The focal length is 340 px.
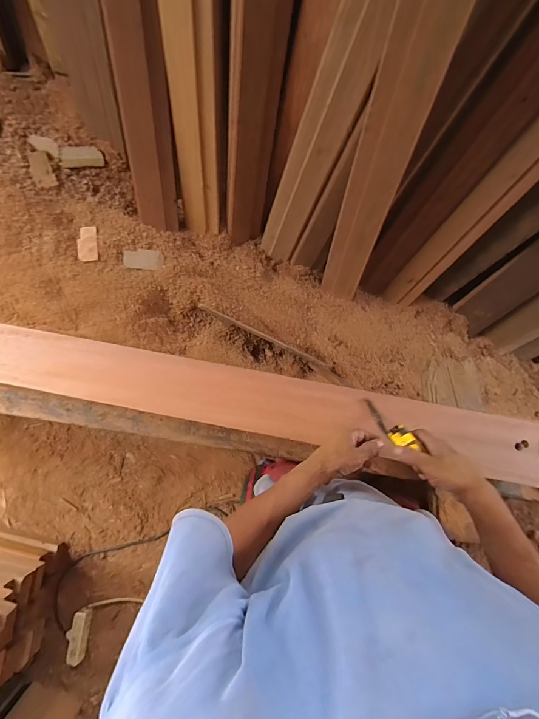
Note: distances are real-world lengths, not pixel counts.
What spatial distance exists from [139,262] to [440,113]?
77.2cm

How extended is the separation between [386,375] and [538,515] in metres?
0.841

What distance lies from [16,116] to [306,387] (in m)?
1.032

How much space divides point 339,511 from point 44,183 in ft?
3.476

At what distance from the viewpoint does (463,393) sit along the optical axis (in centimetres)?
78.0

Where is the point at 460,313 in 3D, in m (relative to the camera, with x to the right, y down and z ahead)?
(0.626, -0.150, 1.118)

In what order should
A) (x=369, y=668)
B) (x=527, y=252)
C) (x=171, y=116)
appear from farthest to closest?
(x=527, y=252), (x=171, y=116), (x=369, y=668)

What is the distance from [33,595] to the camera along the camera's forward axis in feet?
3.915

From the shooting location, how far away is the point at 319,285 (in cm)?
109.1

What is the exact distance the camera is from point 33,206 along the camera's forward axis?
33.88 inches

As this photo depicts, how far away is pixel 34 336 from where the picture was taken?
74.7 cm

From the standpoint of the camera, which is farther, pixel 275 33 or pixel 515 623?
pixel 275 33

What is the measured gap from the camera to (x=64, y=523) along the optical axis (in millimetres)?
1297

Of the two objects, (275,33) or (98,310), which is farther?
(98,310)

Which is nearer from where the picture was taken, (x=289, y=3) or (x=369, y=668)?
(x=369, y=668)

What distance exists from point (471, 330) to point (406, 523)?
93.5cm

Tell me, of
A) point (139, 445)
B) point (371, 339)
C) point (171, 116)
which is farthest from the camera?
point (139, 445)

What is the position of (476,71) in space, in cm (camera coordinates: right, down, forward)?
(35.5, -49.3, 58.4)

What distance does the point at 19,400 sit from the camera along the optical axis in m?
0.772

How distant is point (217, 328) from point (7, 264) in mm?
544

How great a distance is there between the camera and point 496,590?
0.306 metres

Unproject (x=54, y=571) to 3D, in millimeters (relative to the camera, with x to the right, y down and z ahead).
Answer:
(-778, 767, 1236)

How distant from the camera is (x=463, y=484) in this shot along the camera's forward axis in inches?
19.62
